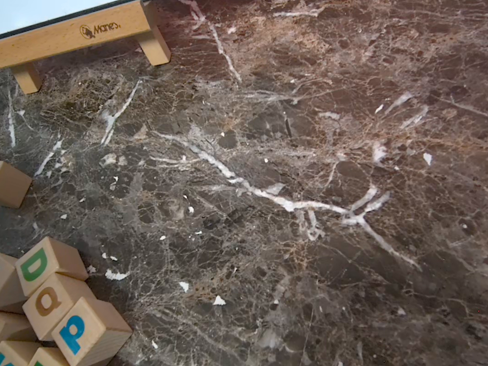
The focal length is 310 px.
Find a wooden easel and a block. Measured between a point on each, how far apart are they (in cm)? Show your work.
Wooden easel: at (130, 19), depth ≈ 25.2 cm
Block: at (93, 332), depth ≈ 18.8 cm
Offset across the image ≈ 21.6 cm
Depth offset = 25.2 - 18.8 = 6.4 cm
Distance = √(offset across the image² + depth offset²) = √(21.6² + 6.4²) = 22.5 cm
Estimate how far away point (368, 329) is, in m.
0.18
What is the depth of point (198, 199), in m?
0.24
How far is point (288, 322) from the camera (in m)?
0.19
